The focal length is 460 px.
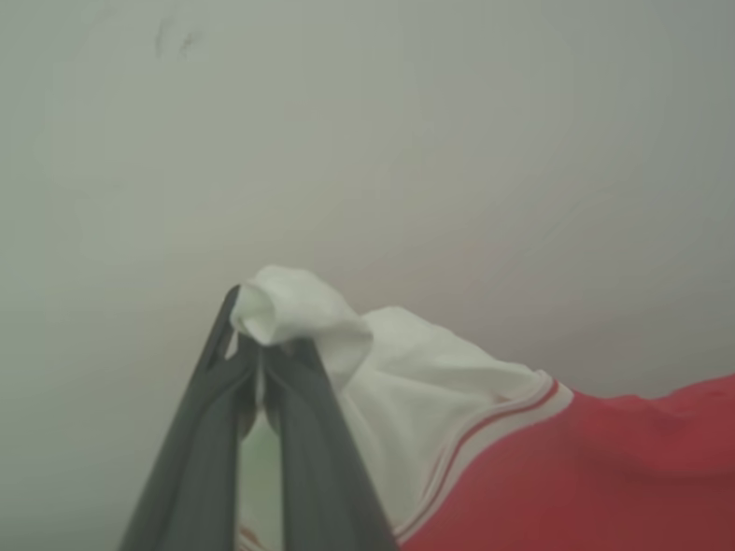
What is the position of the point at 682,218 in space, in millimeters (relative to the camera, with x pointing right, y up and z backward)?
(202, 37, -331)

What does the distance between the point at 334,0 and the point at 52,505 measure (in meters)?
0.384

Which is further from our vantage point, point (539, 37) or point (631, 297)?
point (631, 297)

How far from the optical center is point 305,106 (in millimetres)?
230

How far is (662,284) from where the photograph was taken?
0.355 m

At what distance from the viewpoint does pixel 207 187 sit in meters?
0.234

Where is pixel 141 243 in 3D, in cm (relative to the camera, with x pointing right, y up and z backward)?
(-12.5, 1.8, -23.7)

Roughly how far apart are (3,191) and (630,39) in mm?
339

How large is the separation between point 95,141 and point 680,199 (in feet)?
1.149

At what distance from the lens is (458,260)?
0.299m

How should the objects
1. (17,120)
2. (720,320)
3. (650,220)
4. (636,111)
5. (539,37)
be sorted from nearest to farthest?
(17,120) → (539,37) → (636,111) → (650,220) → (720,320)

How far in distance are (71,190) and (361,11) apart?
171 mm

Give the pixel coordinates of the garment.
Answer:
(666, 492)

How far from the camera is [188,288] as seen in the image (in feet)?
0.845

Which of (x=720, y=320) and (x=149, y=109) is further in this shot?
(x=720, y=320)

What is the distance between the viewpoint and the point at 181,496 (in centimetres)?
5.7

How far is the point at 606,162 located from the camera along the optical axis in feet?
0.966

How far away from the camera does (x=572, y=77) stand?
26.3 cm
